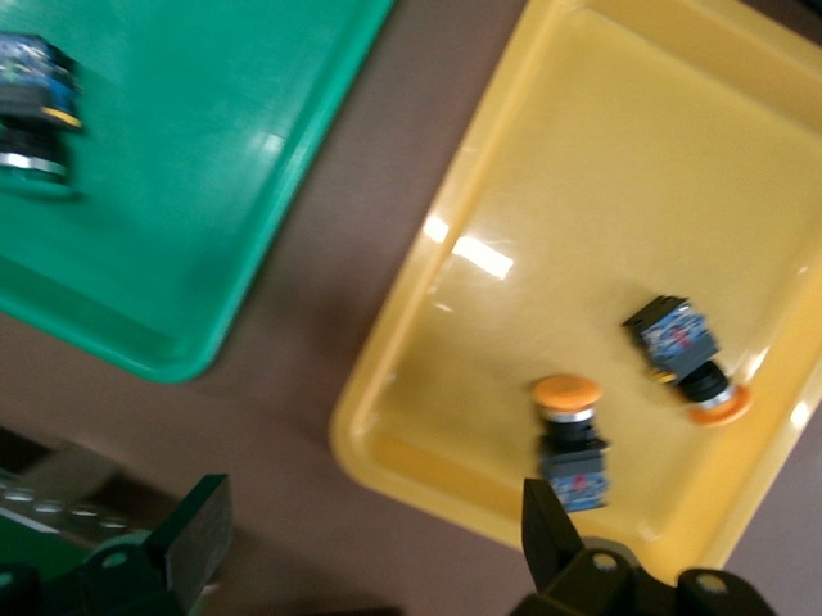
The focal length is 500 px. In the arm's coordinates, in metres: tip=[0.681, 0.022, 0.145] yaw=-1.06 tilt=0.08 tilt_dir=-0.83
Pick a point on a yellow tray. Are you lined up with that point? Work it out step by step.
Yellow tray: at (637, 161)
Going straight down, the gripper lands at: (377, 392)
Offset right in the image ≈ 0.162 m
Offset up in the image ≈ 0.135 m
Image right, in the arm's axes = (cos(yaw), sin(yaw)) = (cos(-1.06), sin(-1.06)) = (0.489, -0.872)
Image up, in the arm's axes = (-sin(yaw), cos(yaw)) = (0.872, 0.489)
Move = offset right * image right + offset up * image up = 0.162 * (0.489, -0.872) + 0.135 * (0.872, 0.489) = (0.197, -0.075) m
New position = tip + move = (0.681, 0.022) + (0.197, -0.075) = (0.878, -0.053) m
Distance to move = sqrt(0.197^2 + (-0.075)^2) = 0.211 m
Lined up (within 0.02 m)? 0.211 >= 0.02, so no
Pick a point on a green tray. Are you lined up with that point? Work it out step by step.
Green tray: at (209, 102)
Going straight down, the gripper lands at: (377, 392)
Offset right in the image ≈ -0.092 m
Offset up in the image ≈ 0.169 m
Image right, in the arm's axes = (cos(yaw), sin(yaw)) = (cos(-1.06), sin(-1.06)) = (0.489, -0.872)
Image up, in the arm's axes = (-sin(yaw), cos(yaw)) = (0.872, 0.489)
Move = offset right * image right + offset up * image up = -0.092 * (0.489, -0.872) + 0.169 * (0.872, 0.489) = (0.102, 0.163) m
New position = tip + move = (0.681, 0.022) + (0.102, 0.163) = (0.783, 0.185) m
Distance to move = sqrt(0.102^2 + 0.163^2) = 0.192 m
Lined up (within 0.02 m)? 0.192 >= 0.02, so no
